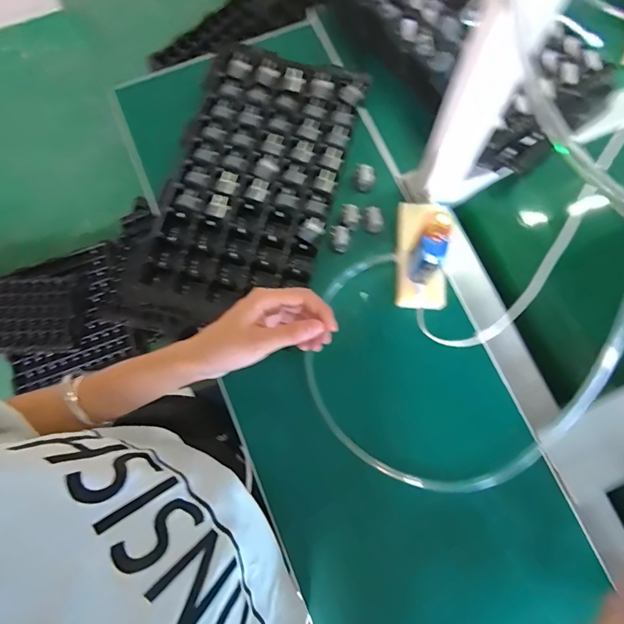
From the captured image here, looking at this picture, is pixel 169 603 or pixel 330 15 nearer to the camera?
pixel 169 603

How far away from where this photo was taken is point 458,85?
0.34m

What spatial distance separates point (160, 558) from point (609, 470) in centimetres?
44.5

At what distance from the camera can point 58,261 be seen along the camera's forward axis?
4.242 ft

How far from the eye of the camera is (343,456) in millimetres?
433

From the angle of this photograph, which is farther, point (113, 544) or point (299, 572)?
point (299, 572)

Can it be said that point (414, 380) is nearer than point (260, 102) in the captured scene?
Yes

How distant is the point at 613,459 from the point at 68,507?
1.649ft

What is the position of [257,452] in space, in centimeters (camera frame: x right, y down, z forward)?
(-6.1, 15.9, 44.9)

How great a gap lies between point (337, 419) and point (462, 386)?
0.479 ft

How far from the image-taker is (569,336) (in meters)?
0.41

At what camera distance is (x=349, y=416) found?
0.45 meters

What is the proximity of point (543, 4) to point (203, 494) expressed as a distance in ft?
1.44

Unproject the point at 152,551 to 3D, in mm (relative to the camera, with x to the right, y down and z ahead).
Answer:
(-101, 153, 255)

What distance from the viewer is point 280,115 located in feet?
1.68

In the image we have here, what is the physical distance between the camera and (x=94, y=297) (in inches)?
48.46

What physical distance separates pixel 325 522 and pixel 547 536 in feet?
0.72

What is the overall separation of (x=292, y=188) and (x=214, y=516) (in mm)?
359

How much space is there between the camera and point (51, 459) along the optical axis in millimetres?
257

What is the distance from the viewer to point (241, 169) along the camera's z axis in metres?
0.49

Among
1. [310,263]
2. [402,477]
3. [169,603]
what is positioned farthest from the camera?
[310,263]

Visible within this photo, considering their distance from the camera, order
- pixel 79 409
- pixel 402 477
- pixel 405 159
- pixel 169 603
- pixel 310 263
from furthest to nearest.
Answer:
pixel 405 159
pixel 310 263
pixel 402 477
pixel 79 409
pixel 169 603

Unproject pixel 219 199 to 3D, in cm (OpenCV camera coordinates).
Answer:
(-10.8, -13.3, 48.4)
